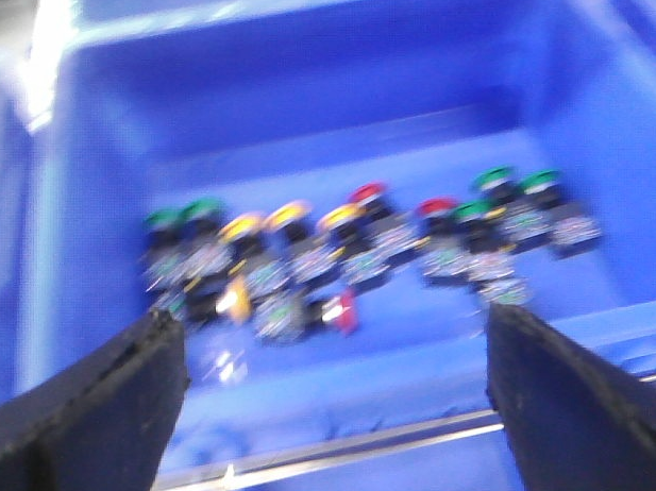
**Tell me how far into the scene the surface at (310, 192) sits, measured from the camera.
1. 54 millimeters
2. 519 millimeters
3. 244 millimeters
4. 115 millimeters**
2. 519 millimeters

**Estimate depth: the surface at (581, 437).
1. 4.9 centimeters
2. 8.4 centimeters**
2. 8.4 centimeters

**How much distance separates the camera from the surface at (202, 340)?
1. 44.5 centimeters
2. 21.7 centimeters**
1. 44.5 centimeters

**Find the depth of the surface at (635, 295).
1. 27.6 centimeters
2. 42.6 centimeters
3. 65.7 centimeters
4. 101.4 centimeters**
2. 42.6 centimeters

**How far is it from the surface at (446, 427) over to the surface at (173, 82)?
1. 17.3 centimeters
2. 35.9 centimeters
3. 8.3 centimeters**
2. 35.9 centimeters

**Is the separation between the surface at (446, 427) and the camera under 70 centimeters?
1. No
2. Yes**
2. Yes

